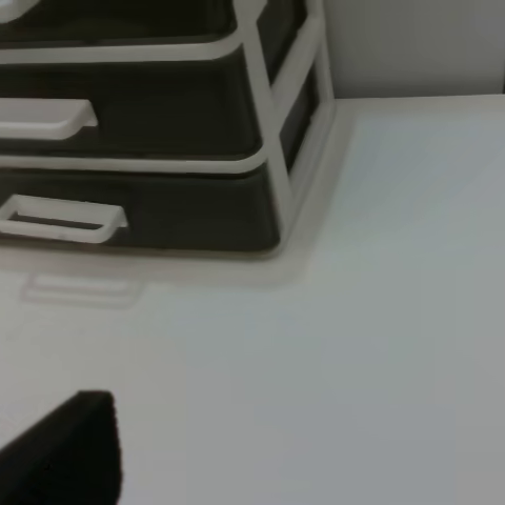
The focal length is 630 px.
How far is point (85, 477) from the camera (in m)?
0.106
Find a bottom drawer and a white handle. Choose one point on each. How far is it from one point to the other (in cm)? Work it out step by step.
Bottom drawer: pixel (72, 207), depth ≈ 52.0 cm
White handle: pixel (108, 216), depth ≈ 51.2 cm
Gap across the image ≈ 3.3 cm
Depth gap = 52.0 - 51.2 = 0.8 cm
Total distance = sqrt(gap across the image^2 + depth gap^2) = sqrt(3.3^2 + 0.8^2) = 3.4 cm
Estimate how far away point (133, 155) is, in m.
0.485
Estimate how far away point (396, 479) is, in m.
0.388
